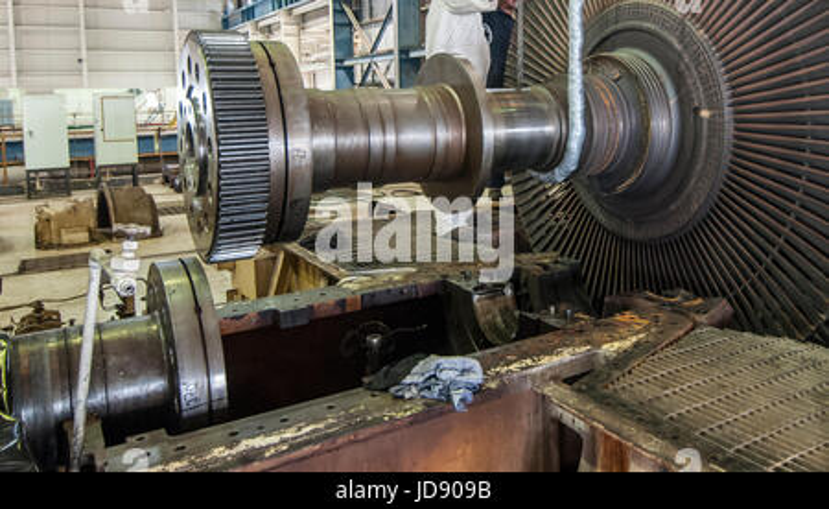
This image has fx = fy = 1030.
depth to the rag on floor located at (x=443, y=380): 143 in
